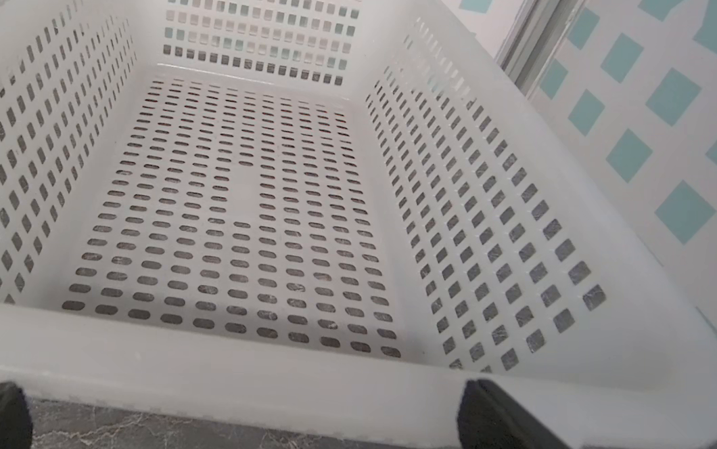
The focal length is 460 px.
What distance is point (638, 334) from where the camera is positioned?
17.4cm

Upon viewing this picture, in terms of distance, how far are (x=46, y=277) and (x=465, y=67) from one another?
0.259 meters

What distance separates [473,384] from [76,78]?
243 millimetres

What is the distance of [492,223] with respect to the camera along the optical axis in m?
0.241

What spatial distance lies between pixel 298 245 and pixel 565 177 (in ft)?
0.449

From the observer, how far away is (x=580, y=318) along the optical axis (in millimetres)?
193

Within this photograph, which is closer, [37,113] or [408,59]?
[37,113]

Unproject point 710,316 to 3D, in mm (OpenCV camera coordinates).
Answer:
(210, 48, 360)

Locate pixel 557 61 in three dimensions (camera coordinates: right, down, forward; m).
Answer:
(0.188, -0.154, 0.492)

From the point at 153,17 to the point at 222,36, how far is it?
60mm

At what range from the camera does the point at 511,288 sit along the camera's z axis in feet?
0.733

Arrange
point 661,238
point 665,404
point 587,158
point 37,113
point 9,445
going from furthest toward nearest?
1. point 587,158
2. point 661,238
3. point 37,113
4. point 665,404
5. point 9,445

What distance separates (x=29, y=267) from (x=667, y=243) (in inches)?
16.09

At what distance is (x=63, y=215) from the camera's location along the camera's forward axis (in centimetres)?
21.4

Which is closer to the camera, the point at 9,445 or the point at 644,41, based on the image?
the point at 9,445

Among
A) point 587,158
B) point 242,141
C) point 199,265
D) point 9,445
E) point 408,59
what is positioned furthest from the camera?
point 587,158

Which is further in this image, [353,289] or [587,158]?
[587,158]

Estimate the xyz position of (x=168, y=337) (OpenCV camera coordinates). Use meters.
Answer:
(-0.045, 0.025, 0.104)

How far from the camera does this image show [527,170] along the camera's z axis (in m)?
0.233

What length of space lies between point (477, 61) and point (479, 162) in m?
0.066

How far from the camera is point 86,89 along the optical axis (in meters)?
0.238

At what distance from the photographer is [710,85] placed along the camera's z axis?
36.3 cm

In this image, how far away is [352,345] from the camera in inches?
9.71
